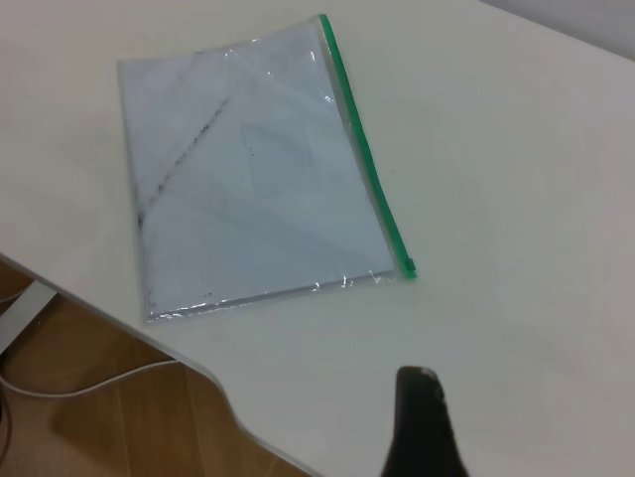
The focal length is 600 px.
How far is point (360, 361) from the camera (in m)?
0.497
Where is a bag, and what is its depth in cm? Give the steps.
Location: (248, 179)
Edge pixels: (131, 184), (368, 146)
Apparent span = √((368 − 131)² + (184 − 146)²) = 240 px
Real span ≈ 23.8 cm
Depth = focal length × real span / apparent span = 600 × 23.8 / 240 = 59.5 cm
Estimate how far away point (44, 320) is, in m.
1.405
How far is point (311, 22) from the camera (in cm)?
71.9
